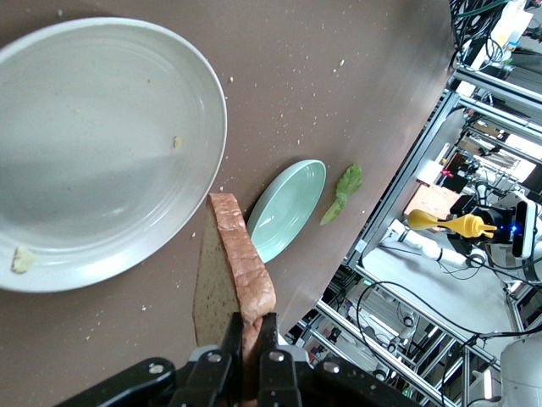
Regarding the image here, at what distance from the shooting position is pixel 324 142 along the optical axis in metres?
0.561

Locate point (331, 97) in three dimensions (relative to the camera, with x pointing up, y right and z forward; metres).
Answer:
(0.164, 0.085, 0.487)

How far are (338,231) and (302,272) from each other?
20.0 cm

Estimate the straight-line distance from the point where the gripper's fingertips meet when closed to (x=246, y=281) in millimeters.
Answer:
30

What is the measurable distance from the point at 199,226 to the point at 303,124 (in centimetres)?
20.4

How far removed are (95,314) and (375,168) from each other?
0.878m

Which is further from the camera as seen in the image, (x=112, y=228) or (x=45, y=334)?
(x=45, y=334)

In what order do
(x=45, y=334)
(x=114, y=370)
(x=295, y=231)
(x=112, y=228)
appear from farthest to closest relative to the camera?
(x=295, y=231)
(x=114, y=370)
(x=45, y=334)
(x=112, y=228)

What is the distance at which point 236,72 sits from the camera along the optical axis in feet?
0.984

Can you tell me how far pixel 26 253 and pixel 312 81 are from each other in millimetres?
353

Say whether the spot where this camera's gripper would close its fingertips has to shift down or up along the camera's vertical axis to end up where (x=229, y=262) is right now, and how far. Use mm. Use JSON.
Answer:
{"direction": "up", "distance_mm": 35}

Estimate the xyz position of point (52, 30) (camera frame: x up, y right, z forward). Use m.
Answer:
(0.084, -0.106, 0.155)

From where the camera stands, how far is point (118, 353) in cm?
40.0

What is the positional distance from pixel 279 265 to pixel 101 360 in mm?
431

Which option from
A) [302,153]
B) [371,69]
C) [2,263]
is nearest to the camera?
[2,263]

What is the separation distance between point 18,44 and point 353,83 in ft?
1.521

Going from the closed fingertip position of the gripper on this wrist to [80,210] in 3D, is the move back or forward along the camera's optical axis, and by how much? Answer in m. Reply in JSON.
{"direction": "forward", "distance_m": 0.062}

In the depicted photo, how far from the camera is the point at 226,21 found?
260 mm

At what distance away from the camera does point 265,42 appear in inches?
12.21

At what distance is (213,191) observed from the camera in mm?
375

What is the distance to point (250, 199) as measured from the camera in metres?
0.458

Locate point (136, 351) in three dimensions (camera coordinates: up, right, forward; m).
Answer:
(-0.192, -0.183, 0.435)

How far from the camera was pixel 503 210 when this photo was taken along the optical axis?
57.4 cm

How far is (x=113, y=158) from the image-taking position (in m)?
0.229

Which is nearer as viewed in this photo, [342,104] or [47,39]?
[47,39]

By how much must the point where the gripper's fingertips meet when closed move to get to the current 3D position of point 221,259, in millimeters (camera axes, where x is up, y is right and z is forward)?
(35, -17, 7)
